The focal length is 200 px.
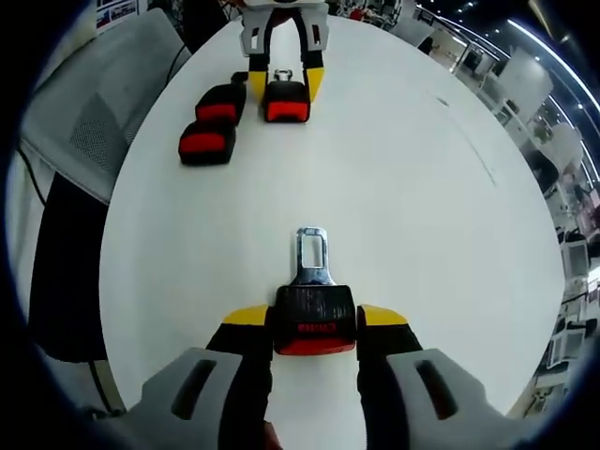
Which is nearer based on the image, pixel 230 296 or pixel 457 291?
pixel 230 296

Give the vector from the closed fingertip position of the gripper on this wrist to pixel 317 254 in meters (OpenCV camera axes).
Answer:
(0.006, -0.038, 0.030)

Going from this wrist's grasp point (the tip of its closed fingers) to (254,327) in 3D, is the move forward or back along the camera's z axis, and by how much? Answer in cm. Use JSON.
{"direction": "back", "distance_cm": 4.4}

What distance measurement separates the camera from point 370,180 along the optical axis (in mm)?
204

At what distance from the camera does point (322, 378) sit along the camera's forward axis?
11.7cm

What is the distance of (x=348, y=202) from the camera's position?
0.19 metres

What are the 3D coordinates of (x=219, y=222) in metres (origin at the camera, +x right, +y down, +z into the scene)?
(-0.072, -0.002, 0.157)

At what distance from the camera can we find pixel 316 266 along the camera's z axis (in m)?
0.15

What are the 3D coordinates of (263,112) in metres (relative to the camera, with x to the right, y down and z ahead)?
(-0.054, -0.149, 0.229)

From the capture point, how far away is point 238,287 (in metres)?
0.14

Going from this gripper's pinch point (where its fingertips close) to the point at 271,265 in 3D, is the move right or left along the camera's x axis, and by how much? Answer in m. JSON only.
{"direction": "left", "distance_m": 0.030}

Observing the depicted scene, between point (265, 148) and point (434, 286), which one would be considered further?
point (265, 148)

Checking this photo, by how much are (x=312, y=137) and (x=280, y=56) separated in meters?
0.30

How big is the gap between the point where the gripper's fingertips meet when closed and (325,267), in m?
0.04

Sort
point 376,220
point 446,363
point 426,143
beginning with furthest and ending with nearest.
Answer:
point 426,143, point 376,220, point 446,363

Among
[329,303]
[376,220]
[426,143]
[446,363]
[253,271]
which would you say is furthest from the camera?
[426,143]

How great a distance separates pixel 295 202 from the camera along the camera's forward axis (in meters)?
0.18

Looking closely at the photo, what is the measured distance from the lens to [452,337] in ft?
0.46

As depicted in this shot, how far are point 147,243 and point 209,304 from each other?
8.2 cm

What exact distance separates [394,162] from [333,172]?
0.298ft

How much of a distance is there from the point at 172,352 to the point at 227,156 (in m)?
0.18

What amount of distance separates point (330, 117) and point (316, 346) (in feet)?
0.86

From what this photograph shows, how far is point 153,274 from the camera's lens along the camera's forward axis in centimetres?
12.7

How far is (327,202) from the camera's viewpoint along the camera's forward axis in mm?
182

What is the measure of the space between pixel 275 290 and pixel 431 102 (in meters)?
0.54

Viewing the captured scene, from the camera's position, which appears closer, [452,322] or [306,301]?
[306,301]

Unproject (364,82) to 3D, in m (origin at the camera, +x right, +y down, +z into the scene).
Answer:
(0.121, -0.292, 0.320)
